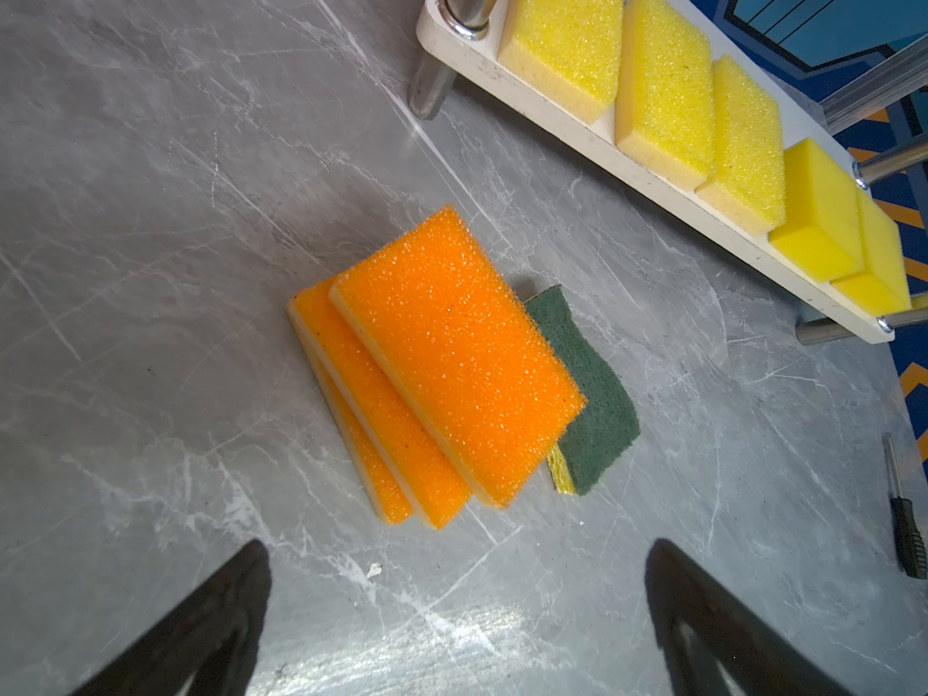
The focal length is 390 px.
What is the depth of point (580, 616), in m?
0.242
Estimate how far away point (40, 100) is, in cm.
17.8
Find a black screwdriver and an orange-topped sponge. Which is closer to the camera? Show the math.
Black screwdriver: at (909, 540), depth ≈ 42.2 cm
Orange-topped sponge: at (429, 305), depth ≈ 17.0 cm
Comparison: 17.0 < 42.2
Answer: orange-topped sponge
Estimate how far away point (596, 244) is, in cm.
31.9
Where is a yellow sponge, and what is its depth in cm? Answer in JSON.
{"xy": [561, 39], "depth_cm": 21.5}
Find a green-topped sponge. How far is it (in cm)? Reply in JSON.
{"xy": [603, 431], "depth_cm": 24.9}
